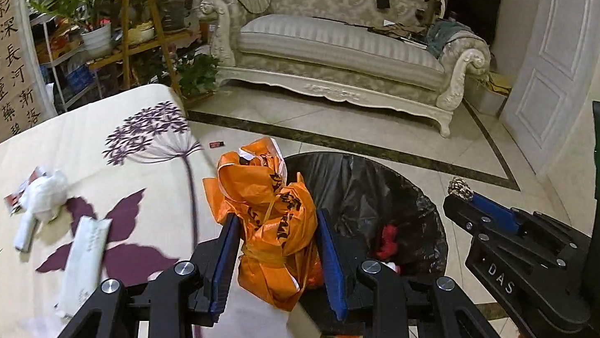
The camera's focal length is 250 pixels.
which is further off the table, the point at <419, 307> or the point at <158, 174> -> point at <419, 307>
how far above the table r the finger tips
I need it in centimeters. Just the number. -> 5.4
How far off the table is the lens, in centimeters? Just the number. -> 16.7
